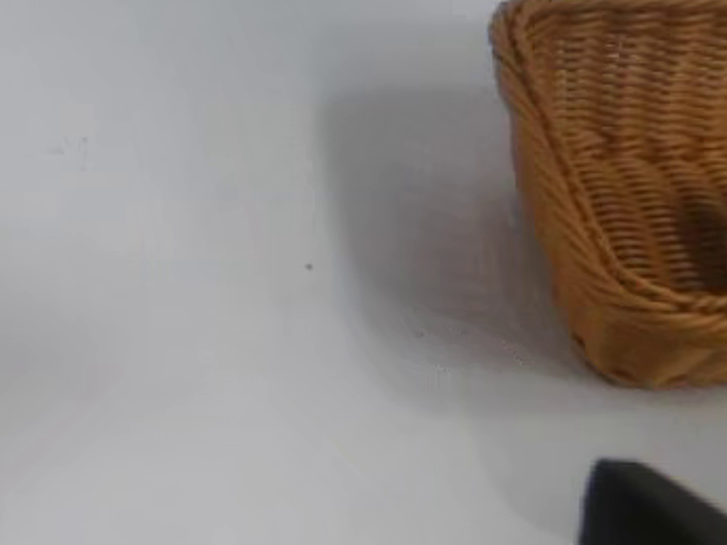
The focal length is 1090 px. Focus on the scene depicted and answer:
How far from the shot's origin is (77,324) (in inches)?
17.77

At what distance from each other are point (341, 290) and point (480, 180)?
10.3 centimetres

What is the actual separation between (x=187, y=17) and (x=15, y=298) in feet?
0.71

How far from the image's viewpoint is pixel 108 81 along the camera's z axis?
559 mm

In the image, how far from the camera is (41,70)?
1.831 ft

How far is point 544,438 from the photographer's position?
0.44 meters

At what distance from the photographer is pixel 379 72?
1.931 feet

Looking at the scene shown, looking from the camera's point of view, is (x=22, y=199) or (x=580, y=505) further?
(x=22, y=199)

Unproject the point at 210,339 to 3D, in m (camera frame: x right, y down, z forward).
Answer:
(-0.064, 0.028, 0.455)

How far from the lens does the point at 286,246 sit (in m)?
0.50

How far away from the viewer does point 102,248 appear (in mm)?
482

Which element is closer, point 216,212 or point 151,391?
point 151,391

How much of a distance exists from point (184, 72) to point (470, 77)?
0.15 meters

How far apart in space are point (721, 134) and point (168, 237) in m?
0.27

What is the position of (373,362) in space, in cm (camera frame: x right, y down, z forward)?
(0.4, 3.8, 45.8)

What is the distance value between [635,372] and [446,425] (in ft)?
0.25

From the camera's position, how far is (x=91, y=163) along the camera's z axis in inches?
20.37

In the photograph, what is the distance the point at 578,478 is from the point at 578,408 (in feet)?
0.11

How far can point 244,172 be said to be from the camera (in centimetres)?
52.7

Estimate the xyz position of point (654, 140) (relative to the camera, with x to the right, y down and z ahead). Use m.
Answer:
(0.140, -0.064, 0.547)
